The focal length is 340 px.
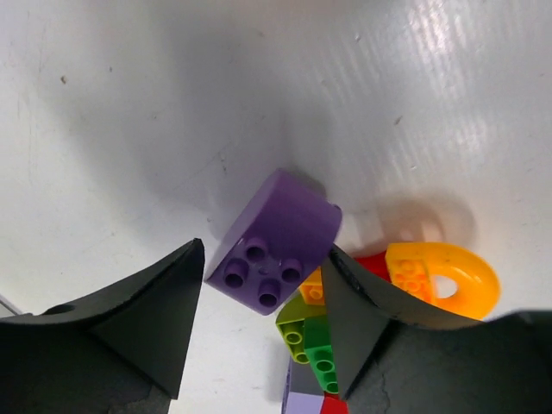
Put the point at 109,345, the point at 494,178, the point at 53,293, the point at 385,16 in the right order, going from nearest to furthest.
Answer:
the point at 109,345, the point at 385,16, the point at 494,178, the point at 53,293

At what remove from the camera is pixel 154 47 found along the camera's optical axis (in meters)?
0.134

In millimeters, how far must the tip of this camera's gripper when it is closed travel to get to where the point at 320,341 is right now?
52

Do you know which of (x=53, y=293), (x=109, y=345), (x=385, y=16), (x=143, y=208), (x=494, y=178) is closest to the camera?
(x=109, y=345)

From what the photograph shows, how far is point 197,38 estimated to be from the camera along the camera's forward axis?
0.131m

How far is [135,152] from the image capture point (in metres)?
0.157

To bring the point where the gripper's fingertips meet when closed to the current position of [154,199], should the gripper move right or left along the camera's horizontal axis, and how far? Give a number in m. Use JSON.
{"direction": "left", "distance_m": 0.054}

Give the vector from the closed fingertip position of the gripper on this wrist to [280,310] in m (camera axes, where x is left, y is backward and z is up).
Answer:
(-0.009, -0.047, -0.041)

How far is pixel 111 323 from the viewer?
0.224 ft

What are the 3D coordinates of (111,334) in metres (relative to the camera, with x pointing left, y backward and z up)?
(0.033, -0.068, -0.025)

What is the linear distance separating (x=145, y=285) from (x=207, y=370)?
16.5cm

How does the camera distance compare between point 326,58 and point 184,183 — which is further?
point 184,183

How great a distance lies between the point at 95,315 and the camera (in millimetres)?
68

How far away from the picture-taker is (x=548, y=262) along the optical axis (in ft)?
0.539

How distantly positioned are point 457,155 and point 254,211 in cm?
9.0

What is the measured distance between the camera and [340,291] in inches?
4.26

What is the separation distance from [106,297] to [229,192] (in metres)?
0.086

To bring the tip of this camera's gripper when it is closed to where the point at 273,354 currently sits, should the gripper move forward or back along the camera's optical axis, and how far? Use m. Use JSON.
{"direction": "forward", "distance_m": 0.067}

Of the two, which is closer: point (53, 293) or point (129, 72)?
point (129, 72)

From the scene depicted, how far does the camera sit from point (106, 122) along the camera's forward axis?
0.499ft

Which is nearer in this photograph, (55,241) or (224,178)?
(224,178)

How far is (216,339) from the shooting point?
0.215 metres

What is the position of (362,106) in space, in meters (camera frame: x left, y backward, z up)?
(-0.036, -0.138, 0.042)

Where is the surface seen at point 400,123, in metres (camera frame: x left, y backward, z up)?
(-0.052, -0.139, 0.035)

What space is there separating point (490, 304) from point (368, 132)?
8.8 centimetres

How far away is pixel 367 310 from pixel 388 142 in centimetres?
8.8

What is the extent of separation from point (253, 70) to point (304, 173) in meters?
0.049
